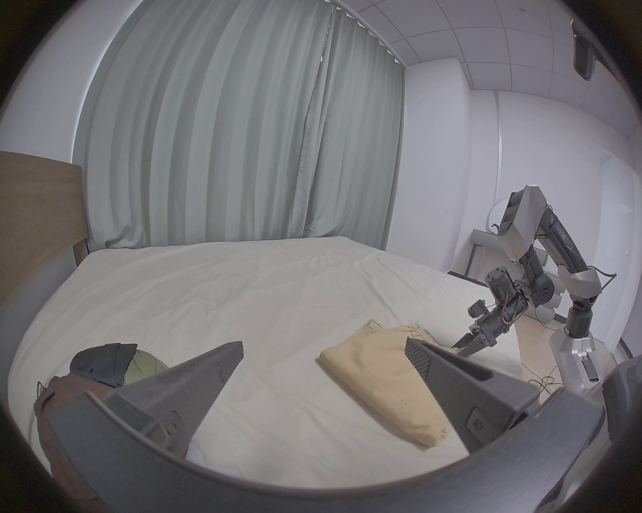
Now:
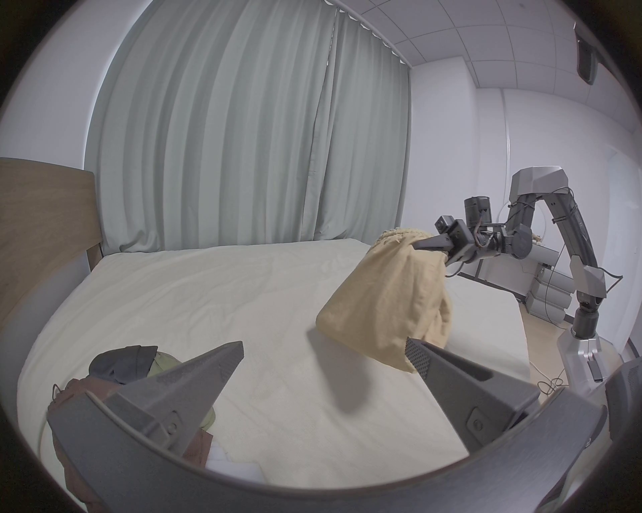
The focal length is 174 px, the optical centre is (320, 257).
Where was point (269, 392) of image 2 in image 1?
[250, 394]
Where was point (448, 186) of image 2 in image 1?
[439, 186]
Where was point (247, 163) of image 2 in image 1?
[236, 157]
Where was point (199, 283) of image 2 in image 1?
[183, 280]
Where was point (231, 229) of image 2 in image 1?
[219, 225]
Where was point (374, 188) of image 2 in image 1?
[365, 185]
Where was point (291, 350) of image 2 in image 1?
[275, 349]
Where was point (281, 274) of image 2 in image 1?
[268, 270]
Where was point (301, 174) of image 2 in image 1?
[291, 170]
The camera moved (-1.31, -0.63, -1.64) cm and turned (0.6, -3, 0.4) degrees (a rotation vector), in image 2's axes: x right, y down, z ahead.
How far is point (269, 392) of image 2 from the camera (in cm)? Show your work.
Same point in image 1: (250, 394)
Lens distortion: too large to triangulate
Depth ≈ 24.5 cm
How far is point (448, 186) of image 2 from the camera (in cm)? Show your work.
Same point in image 1: (439, 186)
Lens distortion: too large to triangulate
Depth ≈ 168.8 cm
